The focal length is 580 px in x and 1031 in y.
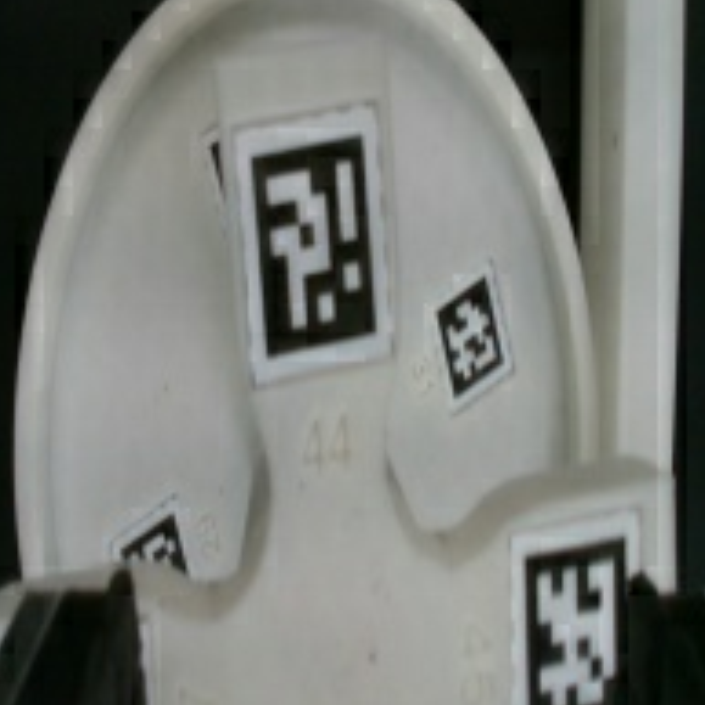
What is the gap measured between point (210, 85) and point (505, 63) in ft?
0.353

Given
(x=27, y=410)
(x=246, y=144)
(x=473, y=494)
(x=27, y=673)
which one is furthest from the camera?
(x=473, y=494)

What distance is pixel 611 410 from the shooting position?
0.660 ft

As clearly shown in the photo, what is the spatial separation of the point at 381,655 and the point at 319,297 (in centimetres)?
3.9

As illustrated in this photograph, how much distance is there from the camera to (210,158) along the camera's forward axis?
7.89 inches

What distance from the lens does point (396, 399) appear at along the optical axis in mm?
215

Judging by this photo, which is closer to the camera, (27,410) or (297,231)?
(297,231)

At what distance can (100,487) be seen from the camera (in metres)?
0.204

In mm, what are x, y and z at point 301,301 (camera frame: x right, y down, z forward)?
(-9, -5, 99)

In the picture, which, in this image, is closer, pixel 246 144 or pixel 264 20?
pixel 246 144

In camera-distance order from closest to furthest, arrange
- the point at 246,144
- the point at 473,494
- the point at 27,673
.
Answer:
1. the point at 27,673
2. the point at 246,144
3. the point at 473,494

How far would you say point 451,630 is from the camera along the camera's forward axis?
10.8cm

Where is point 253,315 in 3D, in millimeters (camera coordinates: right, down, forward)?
(-17, -4, 99)

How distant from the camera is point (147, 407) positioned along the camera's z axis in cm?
20.4

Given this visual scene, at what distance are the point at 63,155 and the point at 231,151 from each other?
0.434 feet

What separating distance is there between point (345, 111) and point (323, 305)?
19 millimetres

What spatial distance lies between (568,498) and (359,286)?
4.6 centimetres

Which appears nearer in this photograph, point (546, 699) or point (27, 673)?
point (27, 673)

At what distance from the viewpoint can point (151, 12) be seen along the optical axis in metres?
0.199

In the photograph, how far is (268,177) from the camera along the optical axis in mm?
97

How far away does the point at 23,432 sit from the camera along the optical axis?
0.621 ft

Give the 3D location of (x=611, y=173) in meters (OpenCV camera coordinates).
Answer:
(0.089, -0.035, 0.199)

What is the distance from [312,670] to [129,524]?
12.4 centimetres
